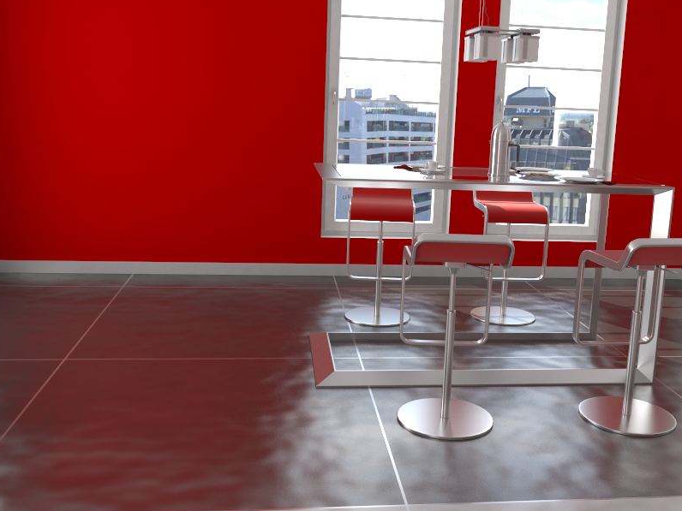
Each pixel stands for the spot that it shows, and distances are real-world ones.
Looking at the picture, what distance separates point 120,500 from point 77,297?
8.92 feet

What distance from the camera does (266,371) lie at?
384cm

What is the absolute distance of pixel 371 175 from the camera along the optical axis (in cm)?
360

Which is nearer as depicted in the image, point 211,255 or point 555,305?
point 555,305

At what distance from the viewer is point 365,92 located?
18.9 ft

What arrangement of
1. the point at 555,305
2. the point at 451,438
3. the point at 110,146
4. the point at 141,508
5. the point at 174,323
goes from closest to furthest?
the point at 141,508
the point at 451,438
the point at 174,323
the point at 555,305
the point at 110,146

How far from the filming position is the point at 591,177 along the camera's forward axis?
381 centimetres

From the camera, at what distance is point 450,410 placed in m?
3.38

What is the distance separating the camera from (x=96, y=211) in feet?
18.6

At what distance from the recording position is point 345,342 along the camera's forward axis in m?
4.31

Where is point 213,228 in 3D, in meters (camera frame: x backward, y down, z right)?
(-5.77, -0.20, -0.95)

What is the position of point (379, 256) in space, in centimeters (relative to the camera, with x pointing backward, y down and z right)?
(-473, 0, 24)

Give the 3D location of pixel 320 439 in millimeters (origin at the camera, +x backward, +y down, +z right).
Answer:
(-3096, 740, -79)

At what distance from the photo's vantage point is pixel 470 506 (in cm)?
261

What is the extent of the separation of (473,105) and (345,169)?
2247 millimetres

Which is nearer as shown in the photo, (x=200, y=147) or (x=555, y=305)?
(x=555, y=305)

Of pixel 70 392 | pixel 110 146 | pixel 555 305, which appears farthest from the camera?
pixel 110 146

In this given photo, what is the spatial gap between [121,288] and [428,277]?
7.50 ft

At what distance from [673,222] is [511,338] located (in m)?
2.50

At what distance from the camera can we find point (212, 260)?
5.82 metres

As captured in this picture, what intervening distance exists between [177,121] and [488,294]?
312 centimetres

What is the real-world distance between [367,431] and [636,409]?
4.15ft

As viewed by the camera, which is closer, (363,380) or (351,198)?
(363,380)
